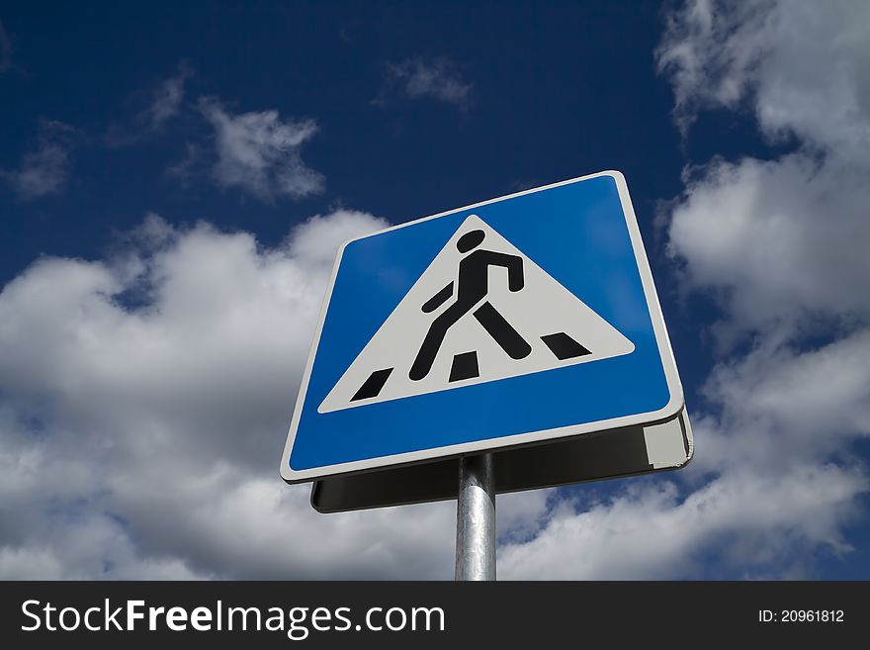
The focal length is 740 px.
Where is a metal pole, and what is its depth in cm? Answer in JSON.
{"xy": [476, 519], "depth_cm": 111.2}
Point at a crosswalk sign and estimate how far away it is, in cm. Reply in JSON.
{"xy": [485, 334], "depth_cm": 131.1}
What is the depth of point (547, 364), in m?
1.242
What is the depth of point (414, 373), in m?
1.324
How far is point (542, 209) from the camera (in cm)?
153.1
